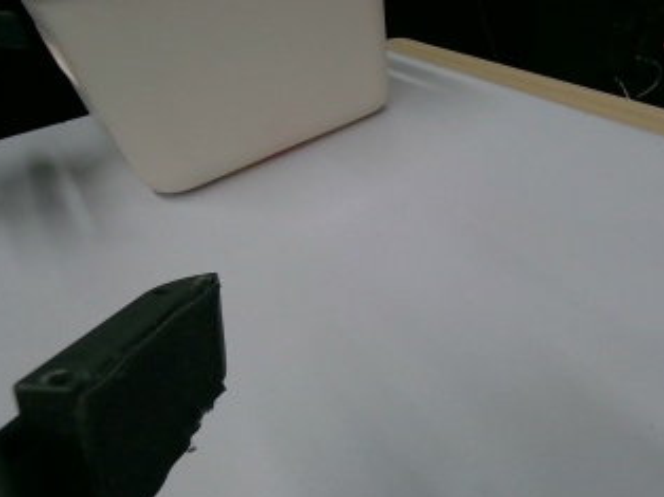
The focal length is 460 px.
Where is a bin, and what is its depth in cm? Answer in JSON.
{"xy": [218, 75], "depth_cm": 33.3}
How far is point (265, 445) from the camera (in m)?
0.203
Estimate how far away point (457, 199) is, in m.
0.332
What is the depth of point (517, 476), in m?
0.183
